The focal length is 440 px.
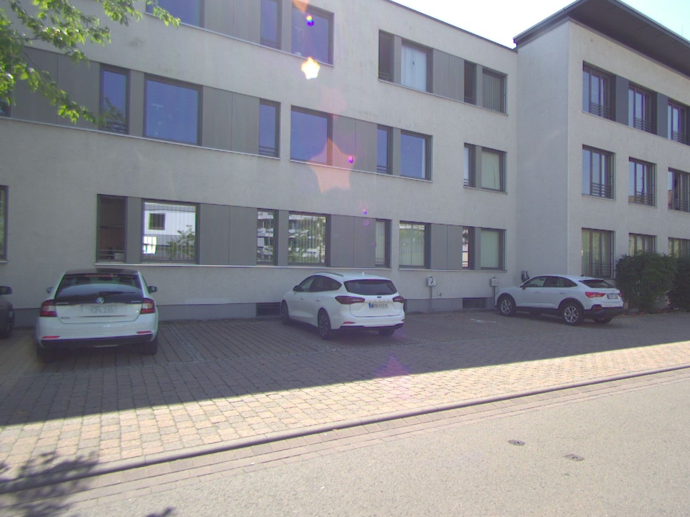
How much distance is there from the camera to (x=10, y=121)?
36.3 ft

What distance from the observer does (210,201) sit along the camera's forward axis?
13.1 m

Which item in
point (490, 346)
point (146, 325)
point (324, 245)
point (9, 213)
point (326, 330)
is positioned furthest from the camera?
point (324, 245)

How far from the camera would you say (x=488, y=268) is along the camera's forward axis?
18153mm

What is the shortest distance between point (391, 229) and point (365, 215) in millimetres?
1177

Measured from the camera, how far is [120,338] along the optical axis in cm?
724

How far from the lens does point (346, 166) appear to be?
49.6 ft

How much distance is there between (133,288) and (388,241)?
9886 mm

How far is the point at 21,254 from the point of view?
36.5 ft

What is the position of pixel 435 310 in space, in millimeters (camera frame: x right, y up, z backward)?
(3326, -1806, -15737)

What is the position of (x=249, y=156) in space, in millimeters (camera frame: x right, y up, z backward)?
(-2863, 2970, -13576)

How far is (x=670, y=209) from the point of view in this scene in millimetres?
20293

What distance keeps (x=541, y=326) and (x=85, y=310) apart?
423 inches

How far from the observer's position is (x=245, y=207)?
13.5 meters

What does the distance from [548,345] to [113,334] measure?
812cm

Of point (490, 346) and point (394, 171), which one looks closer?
point (490, 346)

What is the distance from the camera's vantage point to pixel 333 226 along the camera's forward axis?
14.9 metres

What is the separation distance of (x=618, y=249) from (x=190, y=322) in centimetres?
1724

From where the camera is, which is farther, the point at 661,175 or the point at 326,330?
the point at 661,175

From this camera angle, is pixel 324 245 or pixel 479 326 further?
pixel 324 245

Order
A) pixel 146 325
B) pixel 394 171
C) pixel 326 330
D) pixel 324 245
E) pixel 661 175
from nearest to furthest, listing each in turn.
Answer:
pixel 146 325, pixel 326 330, pixel 324 245, pixel 394 171, pixel 661 175

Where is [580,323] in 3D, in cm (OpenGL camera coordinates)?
(720, -191, -1289)

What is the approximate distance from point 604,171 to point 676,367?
13.6m
